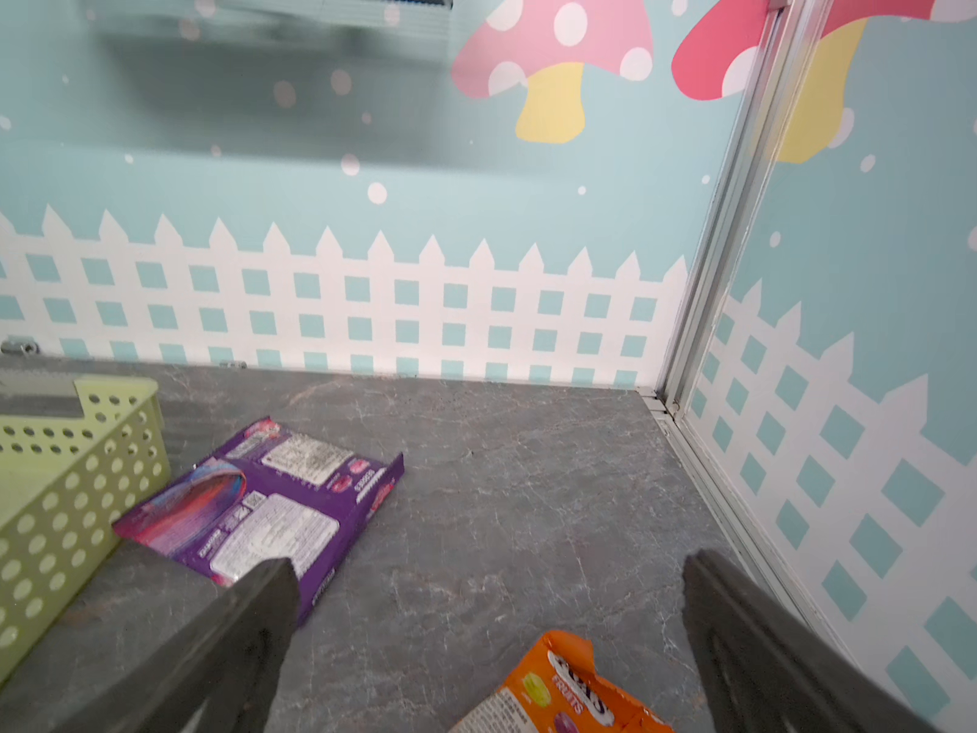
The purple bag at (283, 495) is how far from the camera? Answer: 31.9 cm.
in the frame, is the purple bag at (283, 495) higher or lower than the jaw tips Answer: Higher.
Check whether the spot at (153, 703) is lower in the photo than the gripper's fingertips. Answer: Yes.
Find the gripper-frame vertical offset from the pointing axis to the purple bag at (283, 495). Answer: 14.5 cm down.
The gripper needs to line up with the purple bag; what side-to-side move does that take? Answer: 16.1 cm left.
